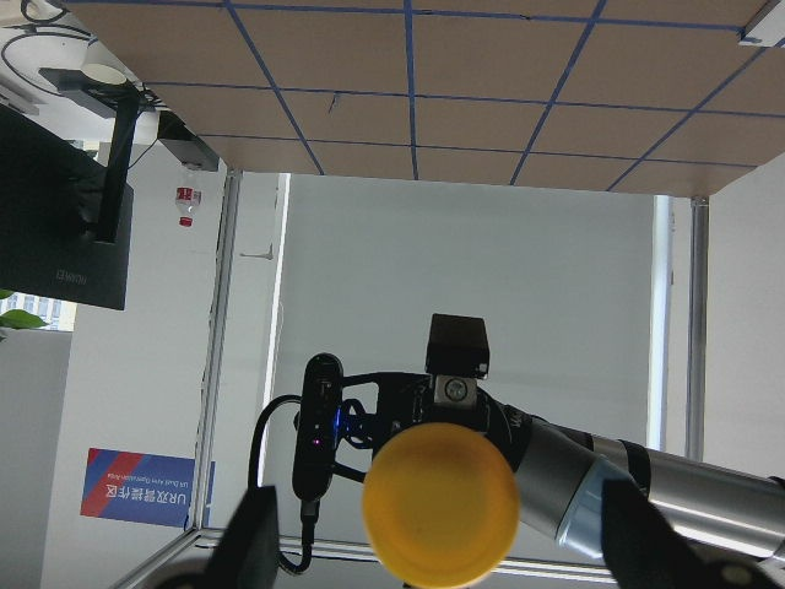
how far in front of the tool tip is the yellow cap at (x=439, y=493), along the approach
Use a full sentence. The gripper's remaining advance to be level with the yellow cap at (x=439, y=493) is 0.069m.
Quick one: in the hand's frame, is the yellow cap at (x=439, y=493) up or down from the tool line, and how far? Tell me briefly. It's 0.031m down in the gripper's frame.
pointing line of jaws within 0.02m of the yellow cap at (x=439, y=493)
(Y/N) N.
